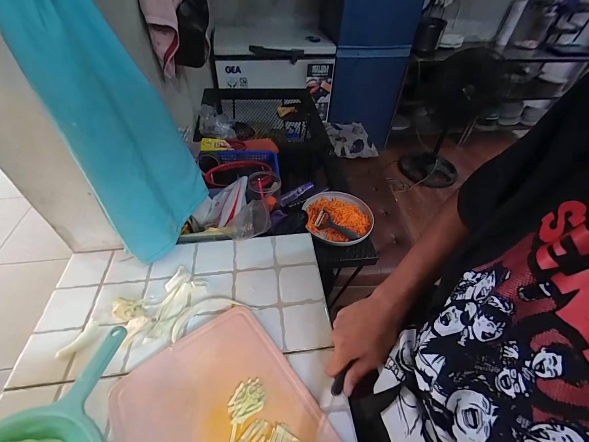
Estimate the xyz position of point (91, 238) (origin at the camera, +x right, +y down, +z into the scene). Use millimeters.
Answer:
(-405, 35, 558)

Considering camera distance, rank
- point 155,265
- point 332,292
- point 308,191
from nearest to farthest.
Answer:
point 155,265, point 308,191, point 332,292

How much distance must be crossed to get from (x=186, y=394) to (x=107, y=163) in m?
0.351

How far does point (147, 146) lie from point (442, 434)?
1.821ft

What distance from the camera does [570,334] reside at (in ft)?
0.620

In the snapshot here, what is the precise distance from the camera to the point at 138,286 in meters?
0.528

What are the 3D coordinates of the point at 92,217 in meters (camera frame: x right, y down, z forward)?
(-0.376, -0.007, 0.523)

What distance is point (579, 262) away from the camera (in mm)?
188

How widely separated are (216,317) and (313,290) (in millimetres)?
181

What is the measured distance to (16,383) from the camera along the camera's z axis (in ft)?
1.367

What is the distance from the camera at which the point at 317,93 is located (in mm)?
2022

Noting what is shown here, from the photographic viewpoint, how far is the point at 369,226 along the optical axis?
2.816 feet

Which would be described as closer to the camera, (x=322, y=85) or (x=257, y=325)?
(x=257, y=325)

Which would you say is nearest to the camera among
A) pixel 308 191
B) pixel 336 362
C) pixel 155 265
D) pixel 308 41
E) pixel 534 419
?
pixel 534 419

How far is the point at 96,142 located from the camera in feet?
1.249

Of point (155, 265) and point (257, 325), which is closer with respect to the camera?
point (257, 325)

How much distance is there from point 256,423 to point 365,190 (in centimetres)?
127.3

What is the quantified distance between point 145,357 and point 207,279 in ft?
0.513

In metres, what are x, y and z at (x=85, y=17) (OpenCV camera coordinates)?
(-0.260, -0.253, 0.349)

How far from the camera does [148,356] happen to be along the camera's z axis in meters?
0.442

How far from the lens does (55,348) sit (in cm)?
45.0

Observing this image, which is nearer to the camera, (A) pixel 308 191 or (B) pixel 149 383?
(B) pixel 149 383

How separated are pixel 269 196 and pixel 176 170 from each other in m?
0.302
